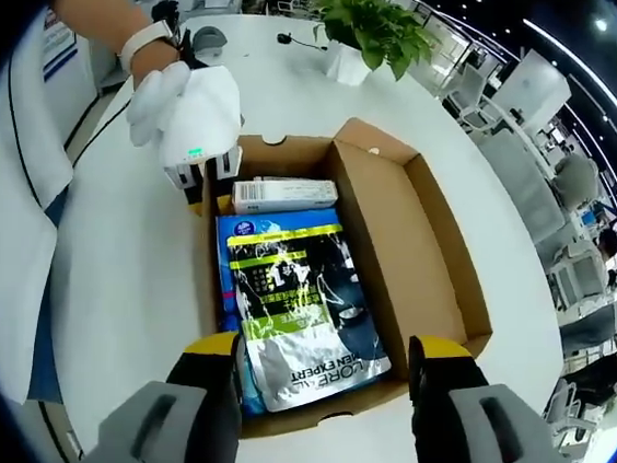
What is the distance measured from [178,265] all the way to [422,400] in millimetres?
265

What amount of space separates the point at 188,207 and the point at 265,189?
117mm

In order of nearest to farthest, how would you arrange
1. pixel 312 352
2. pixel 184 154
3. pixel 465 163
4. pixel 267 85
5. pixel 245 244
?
pixel 184 154 < pixel 312 352 < pixel 245 244 < pixel 267 85 < pixel 465 163

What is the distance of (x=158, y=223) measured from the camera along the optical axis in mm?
256

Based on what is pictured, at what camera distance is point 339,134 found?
10.87 inches

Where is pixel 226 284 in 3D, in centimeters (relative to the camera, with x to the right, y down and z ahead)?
(-7.4, 4.8, 19.7)

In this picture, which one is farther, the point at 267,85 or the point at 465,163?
the point at 465,163

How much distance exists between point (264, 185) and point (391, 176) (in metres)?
0.181

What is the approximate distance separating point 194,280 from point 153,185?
16.3 cm

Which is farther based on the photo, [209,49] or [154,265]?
[209,49]

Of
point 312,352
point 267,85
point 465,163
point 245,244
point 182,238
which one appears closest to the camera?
point 312,352

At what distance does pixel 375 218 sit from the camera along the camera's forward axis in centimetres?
24.0

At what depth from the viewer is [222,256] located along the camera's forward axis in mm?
207

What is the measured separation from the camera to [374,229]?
0.229 m

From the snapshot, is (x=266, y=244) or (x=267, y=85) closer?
(x=266, y=244)

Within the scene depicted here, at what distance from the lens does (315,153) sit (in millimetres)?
289

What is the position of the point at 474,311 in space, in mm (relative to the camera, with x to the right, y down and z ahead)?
(222, 107, 238)

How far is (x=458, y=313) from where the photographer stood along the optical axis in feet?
0.821

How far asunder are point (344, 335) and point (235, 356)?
0.133 m

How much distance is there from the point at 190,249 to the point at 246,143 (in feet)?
0.465

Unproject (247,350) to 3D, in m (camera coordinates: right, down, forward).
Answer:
(-0.051, 0.099, 0.169)

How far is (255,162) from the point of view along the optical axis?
0.276 meters

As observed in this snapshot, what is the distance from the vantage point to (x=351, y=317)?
20.4cm
